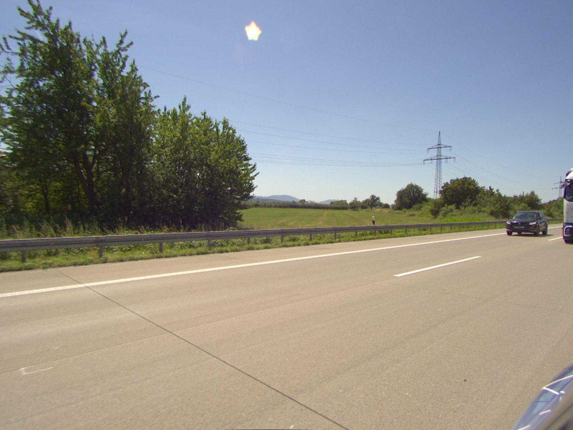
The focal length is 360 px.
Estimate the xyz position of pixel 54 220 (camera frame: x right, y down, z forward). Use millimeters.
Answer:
(-11256, 248, 16738)

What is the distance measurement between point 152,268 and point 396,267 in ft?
21.2

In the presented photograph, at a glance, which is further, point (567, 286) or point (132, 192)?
point (132, 192)

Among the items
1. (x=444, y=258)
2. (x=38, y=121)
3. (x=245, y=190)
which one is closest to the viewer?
(x=444, y=258)

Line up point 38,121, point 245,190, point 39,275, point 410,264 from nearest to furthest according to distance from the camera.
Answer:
point 39,275 → point 410,264 → point 38,121 → point 245,190

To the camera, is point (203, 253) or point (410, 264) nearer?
point (410, 264)

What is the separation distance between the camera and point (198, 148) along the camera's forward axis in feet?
78.3

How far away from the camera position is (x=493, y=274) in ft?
28.5

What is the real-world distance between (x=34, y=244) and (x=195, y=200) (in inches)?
475

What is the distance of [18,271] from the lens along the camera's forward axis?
8.56 meters

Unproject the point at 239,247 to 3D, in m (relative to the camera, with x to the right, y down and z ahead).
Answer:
(-1.86, 1.22, 13.87)

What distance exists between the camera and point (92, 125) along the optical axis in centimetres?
2010

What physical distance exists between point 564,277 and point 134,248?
1369 centimetres

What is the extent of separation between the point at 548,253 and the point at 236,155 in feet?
56.4

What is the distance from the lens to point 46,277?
776cm

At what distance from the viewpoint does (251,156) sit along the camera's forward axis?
1060 inches

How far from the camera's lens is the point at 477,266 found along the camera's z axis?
992 cm

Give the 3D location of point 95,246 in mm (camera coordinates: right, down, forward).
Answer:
(-7238, 1161, 13133)

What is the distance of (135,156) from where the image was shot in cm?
1917

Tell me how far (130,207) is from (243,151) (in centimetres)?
925

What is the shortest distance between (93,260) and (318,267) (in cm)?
656

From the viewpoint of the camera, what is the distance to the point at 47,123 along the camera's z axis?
17791mm

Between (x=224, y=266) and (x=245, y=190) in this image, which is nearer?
(x=224, y=266)
